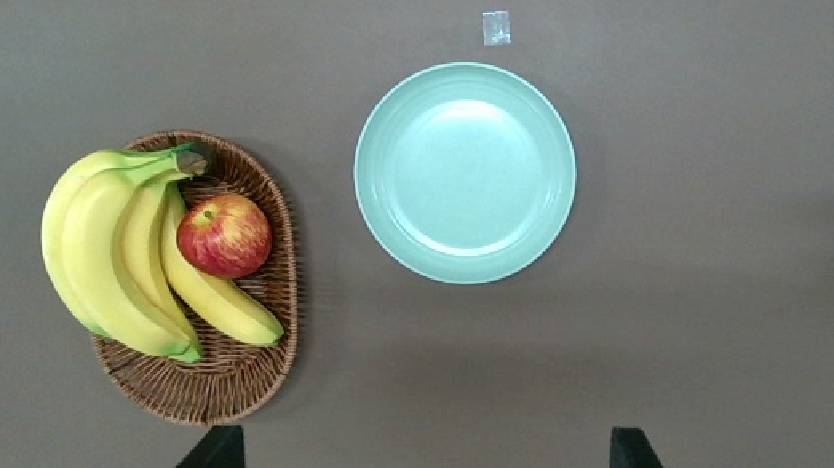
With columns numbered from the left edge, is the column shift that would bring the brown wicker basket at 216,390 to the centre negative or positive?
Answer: positive
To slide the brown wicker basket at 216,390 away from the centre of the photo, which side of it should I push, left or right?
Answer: right
